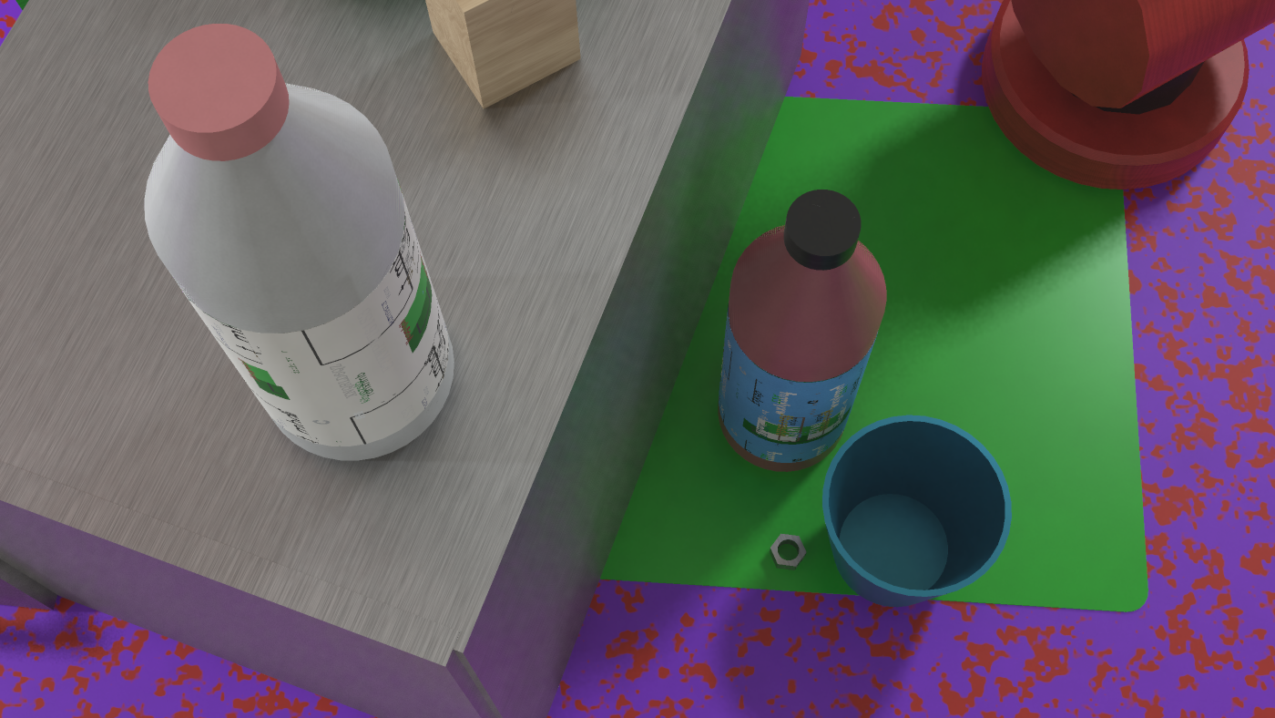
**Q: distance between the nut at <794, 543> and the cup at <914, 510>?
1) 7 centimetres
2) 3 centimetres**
1) 7 centimetres

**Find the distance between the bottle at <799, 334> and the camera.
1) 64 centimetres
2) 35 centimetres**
1) 64 centimetres

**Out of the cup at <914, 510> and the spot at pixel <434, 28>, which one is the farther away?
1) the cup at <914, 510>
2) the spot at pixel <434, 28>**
1) the cup at <914, 510>

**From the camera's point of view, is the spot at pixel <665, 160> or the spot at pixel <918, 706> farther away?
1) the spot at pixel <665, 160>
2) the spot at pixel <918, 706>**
2) the spot at pixel <918, 706>

